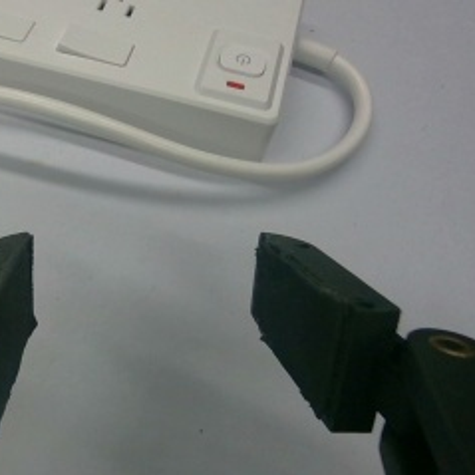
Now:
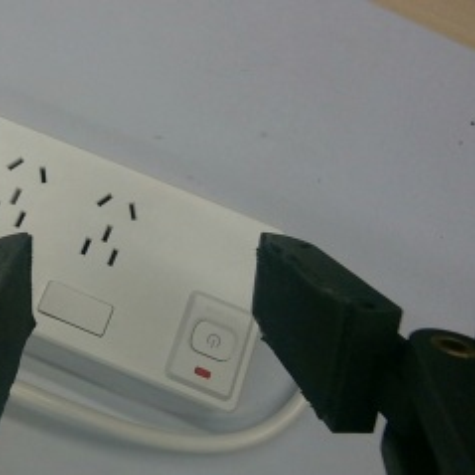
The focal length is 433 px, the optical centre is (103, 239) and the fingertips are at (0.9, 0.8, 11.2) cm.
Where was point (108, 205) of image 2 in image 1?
out of view
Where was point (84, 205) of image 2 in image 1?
out of view
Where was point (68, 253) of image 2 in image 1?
[85, 9]
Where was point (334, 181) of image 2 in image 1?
out of view
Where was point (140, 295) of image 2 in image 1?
[160, 35]
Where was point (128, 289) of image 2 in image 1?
[148, 32]
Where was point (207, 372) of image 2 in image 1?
[241, 85]
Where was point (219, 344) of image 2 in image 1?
[250, 62]
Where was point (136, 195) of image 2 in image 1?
out of view
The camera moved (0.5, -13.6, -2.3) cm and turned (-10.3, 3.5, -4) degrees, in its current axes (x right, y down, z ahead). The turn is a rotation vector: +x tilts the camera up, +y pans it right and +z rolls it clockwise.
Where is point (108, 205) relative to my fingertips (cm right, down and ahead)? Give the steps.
Match in image 1: out of view, so can't triangulate
Depth ≈ 19.3 cm
Right of the camera = (x − centre x) × depth / focal length = (108 − 103) × 19.3 / 433 = 0.2 cm
Down from the camera = (y − centre y) × depth / focal length = (205 − 239) × 19.3 / 433 = -1.5 cm
From the fingertips = (right, down, depth) − fingertips = (0.2, -1.5, 19.3) − (0.9, 0.8, 11.2) = (-0.7, -2.3, 8.1) cm
Between the fingers? no
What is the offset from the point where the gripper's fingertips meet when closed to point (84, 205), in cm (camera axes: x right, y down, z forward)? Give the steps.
Match in image 1: out of view, so can't triangulate
Depth ≈ 19.2 cm
Right of the camera = (x − centre x) × depth / focal length = (84 − 103) × 19.2 / 433 = -0.8 cm
Down from the camera = (y − centre y) × depth / focal length = (205 − 239) × 19.2 / 433 = -1.5 cm
From the fingertips = (right, down, depth) − fingertips = (-0.8, -1.5, 19.2) − (0.9, 0.8, 11.2) = (-1.7, -2.3, 8.0) cm
Between the fingers? no
